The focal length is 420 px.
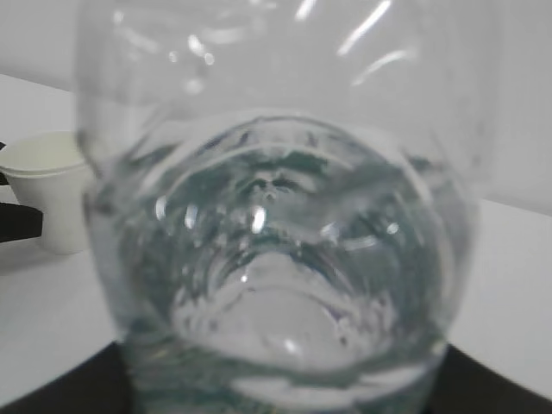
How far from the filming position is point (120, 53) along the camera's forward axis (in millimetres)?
380

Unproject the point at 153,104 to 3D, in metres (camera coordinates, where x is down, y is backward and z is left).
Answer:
(-0.077, -0.377, 0.111)

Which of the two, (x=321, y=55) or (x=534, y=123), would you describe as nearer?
(x=321, y=55)

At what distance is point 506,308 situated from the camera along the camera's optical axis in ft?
1.107

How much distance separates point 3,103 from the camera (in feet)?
1.957

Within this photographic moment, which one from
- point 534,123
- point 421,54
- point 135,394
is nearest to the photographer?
point 135,394

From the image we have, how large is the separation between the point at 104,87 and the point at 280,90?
0.165 m

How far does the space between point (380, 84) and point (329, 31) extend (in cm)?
6.1

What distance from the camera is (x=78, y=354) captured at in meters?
0.280

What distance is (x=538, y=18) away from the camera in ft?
1.250

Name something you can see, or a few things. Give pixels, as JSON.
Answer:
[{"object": "cup", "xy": [52, 185]}]

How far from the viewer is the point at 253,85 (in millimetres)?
372

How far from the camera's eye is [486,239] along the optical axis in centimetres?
41.5

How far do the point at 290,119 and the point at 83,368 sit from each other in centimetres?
31.0

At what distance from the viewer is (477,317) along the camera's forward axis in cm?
32.7

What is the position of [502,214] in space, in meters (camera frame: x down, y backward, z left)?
(0.024, -0.458, -0.241)

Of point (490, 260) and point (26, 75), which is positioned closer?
point (490, 260)

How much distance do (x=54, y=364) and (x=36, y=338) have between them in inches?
1.12
